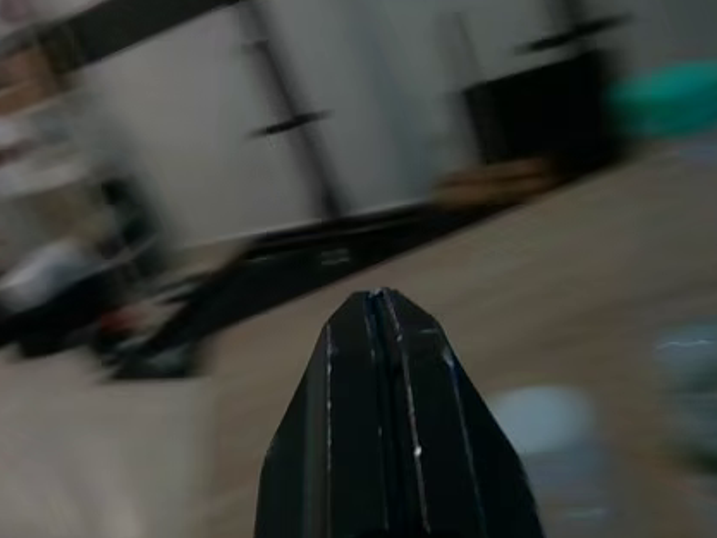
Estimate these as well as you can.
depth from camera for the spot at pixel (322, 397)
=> about 3 inches
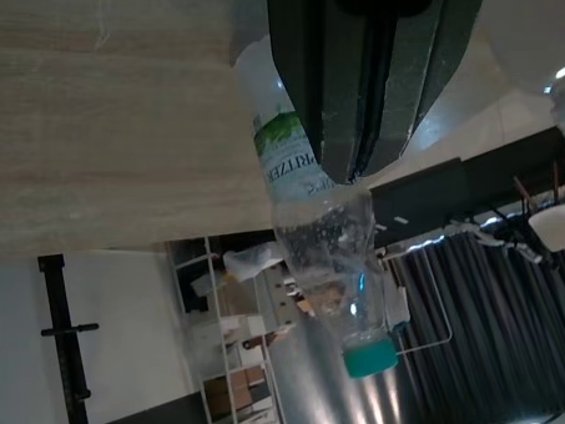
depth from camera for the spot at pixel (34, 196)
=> about 17 inches
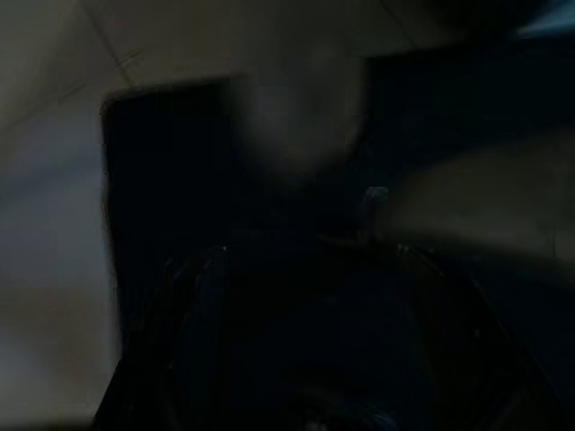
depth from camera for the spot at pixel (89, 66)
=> about 32 inches
